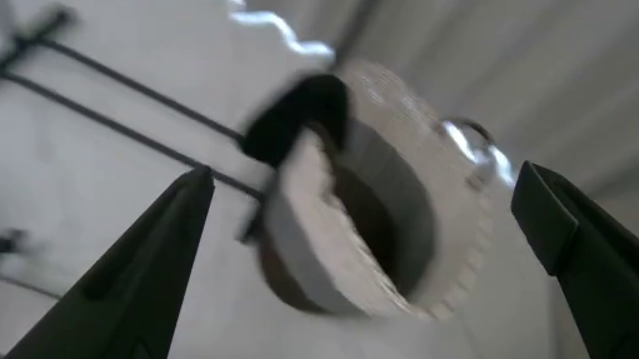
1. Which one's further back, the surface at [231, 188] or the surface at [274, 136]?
The surface at [231, 188]
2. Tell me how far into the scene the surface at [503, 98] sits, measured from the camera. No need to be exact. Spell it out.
One hundred thirty-six centimetres
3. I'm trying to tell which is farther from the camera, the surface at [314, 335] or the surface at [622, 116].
The surface at [622, 116]
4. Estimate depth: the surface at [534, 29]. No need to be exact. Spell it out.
One hundred sixteen centimetres
